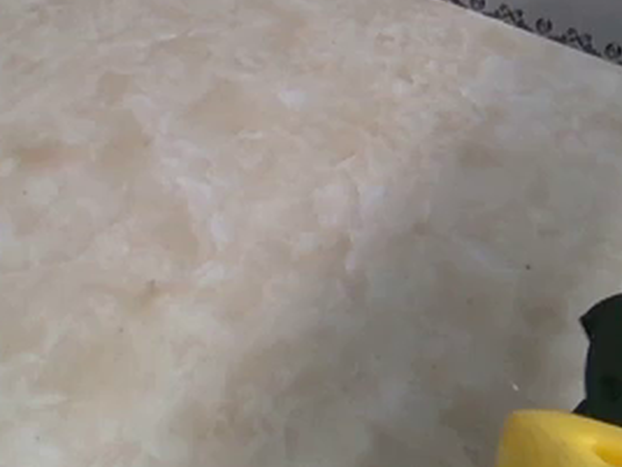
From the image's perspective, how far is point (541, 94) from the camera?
0.68 meters

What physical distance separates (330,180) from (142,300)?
0.498ft

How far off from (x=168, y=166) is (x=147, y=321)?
12.0cm

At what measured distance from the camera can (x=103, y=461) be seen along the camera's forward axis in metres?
0.43

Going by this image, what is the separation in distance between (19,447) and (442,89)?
38.6 centimetres

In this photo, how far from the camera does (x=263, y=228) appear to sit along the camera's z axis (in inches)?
21.58

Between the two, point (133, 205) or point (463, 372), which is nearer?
point (463, 372)

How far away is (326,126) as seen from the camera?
619mm

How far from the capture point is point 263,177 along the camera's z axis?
0.58 metres

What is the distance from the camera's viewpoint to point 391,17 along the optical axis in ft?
2.37

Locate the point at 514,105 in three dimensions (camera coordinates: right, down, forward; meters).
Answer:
(0.142, -0.091, 0.662)

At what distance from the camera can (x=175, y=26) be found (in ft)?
2.21

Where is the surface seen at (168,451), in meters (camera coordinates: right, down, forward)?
(-0.068, 0.102, 0.442)

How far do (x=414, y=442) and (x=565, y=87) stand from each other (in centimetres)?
33.0

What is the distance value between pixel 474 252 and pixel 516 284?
0.099 ft

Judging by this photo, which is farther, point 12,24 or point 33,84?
point 12,24

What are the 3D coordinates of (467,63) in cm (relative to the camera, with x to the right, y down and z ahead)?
(11.6, -12.7, 69.1)

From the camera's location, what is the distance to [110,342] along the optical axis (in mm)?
477

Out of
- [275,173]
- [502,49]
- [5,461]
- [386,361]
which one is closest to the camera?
[5,461]

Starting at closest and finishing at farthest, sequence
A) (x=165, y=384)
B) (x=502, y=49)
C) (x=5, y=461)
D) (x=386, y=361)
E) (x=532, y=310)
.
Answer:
(x=5, y=461)
(x=165, y=384)
(x=386, y=361)
(x=532, y=310)
(x=502, y=49)

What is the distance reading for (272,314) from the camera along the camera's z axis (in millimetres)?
506

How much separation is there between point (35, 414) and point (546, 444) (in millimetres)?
391

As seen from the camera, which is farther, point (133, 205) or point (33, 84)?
point (33, 84)
